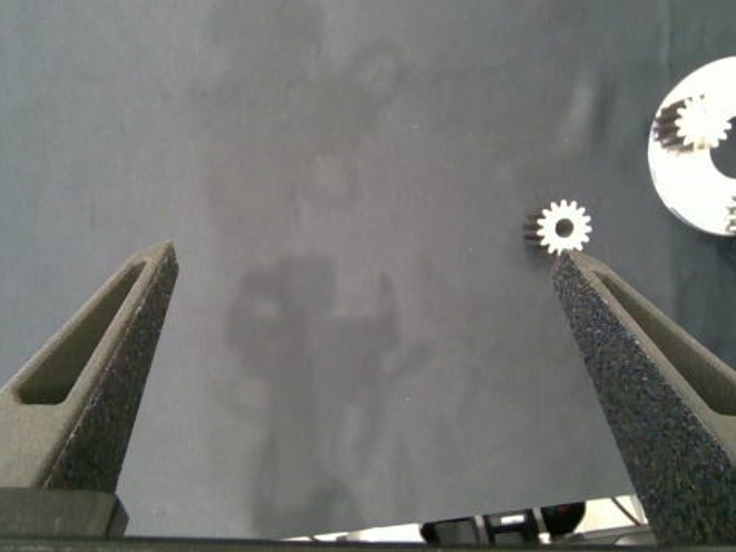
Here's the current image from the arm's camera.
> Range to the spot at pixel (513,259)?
Somewhere near 42 cm.
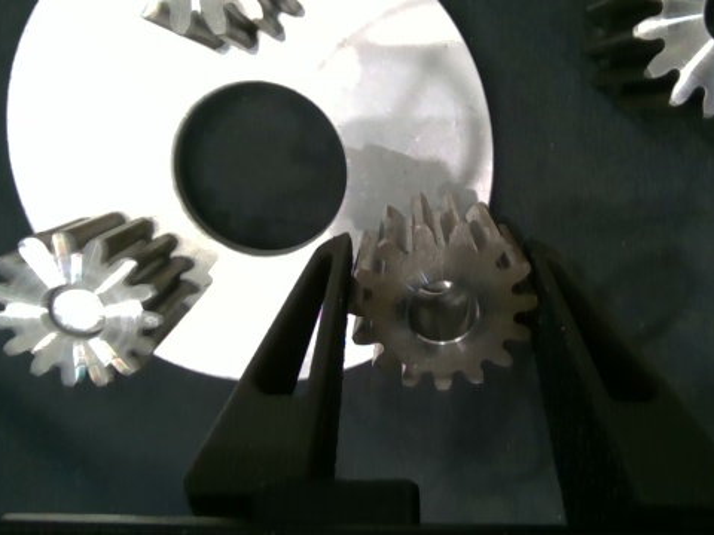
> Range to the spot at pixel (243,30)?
Somewhere near 13 cm.
